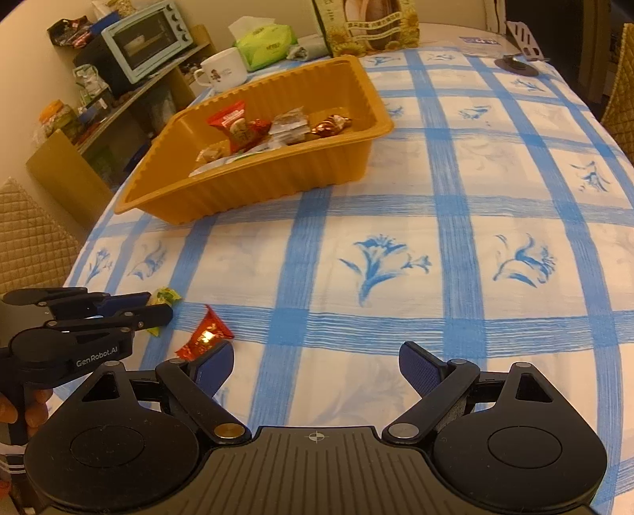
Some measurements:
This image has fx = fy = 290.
How far is the red candy at (208,333) from where the picture was taken?
Answer: About 19.8 cm.
Pixel (307,76) vs pixel (444,139): is the first one nearer the camera? (Y/N)
Answer: N.
Work out which of pixel (122,171) and pixel (150,449) is closer to the camera.
Answer: Pixel (150,449).
What is the Euclidean distance between the red candy at (208,333) and pixel (245,380)?
Answer: About 4.3 cm.
